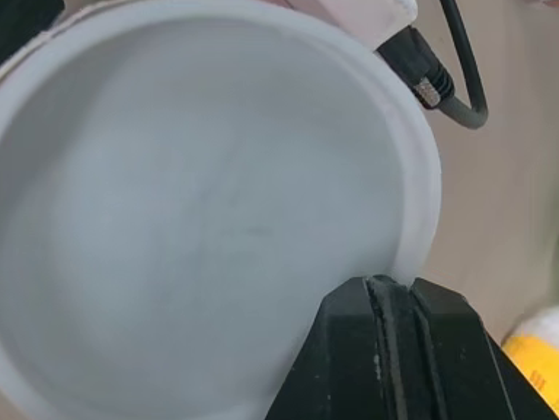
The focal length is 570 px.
1. Give the depth of the white lid at (187, 215) relative to the camera.
10.1 cm
2. What's the camera depth reading for pixel (133, 156)?
9.4 cm
3. Determine whether pixel (133, 315) or pixel (533, 346) is closer to the camera.
Pixel (133, 315)
